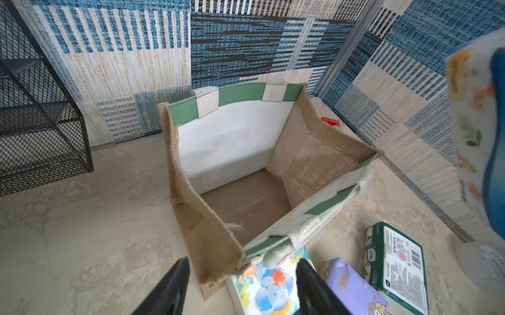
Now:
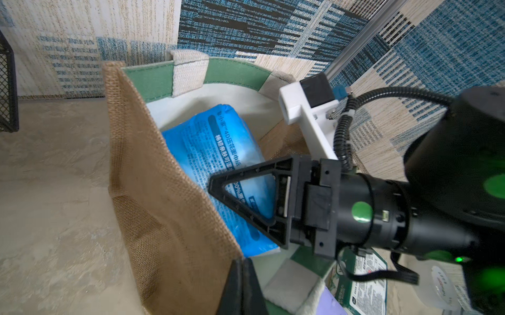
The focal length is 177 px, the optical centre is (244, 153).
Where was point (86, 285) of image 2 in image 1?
[148, 283]
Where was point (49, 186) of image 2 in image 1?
[113, 210]
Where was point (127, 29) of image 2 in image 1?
[154, 83]
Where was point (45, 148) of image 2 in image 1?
[107, 183]
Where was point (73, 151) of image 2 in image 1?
[126, 182]
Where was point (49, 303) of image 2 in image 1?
[124, 298]
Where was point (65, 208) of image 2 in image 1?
[126, 226]
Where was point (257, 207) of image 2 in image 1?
moved
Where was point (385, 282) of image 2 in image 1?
[422, 264]
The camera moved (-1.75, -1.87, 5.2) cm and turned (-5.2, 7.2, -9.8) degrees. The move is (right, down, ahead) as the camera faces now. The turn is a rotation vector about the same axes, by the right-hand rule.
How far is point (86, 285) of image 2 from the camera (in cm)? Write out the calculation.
Same point in image 1: (148, 283)
Lens distortion: small, but non-square pixels can throw off triangulation
Depth by eye ≈ 22.6 cm
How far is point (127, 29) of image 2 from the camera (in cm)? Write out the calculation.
Same point in image 1: (154, 83)
Lens distortion: small, but non-square pixels can throw off triangulation
Depth by eye ≈ 30.9 cm
